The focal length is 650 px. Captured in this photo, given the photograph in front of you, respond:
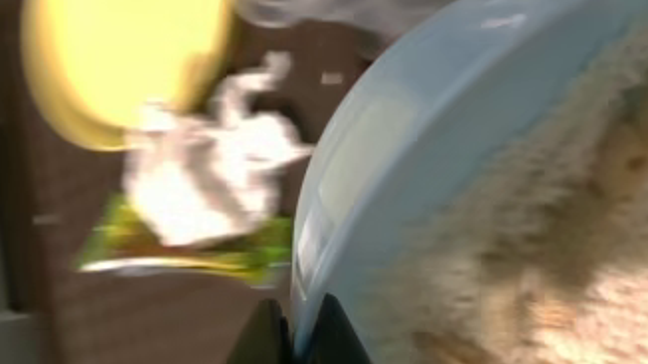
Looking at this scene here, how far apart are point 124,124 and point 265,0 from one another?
0.22 meters

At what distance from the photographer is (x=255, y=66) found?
1.173 feet

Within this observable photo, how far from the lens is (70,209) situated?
1.471ft

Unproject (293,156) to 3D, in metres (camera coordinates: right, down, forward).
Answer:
(-0.016, -0.014, 0.337)

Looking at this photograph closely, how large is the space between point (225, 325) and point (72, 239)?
0.15m

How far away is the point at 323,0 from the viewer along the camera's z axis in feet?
0.71

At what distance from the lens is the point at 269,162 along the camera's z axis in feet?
1.11

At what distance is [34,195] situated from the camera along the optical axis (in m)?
0.47

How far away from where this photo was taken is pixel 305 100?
340 millimetres

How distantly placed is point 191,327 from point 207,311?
0.055 feet

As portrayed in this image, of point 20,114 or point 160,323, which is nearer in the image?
point 160,323

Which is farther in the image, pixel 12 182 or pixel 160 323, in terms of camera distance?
pixel 12 182

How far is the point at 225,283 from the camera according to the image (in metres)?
0.37

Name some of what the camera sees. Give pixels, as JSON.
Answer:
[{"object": "bowl", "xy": [452, 138]}]

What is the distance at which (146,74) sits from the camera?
401mm

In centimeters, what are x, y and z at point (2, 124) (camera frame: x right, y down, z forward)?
(-24.9, -4.4, 48.2)

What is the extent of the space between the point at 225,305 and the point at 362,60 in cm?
16.0
